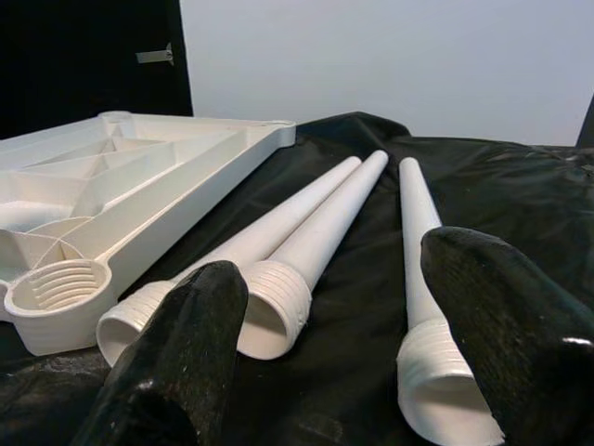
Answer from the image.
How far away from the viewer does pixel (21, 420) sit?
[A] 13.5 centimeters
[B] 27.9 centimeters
A
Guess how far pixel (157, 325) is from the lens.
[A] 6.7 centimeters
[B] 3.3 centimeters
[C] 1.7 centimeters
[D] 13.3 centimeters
A
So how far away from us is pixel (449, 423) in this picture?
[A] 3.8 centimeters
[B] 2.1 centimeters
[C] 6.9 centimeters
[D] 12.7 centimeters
D
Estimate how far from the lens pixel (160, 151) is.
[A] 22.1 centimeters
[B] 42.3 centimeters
B
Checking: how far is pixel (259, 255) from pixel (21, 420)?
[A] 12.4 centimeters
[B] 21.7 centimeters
A
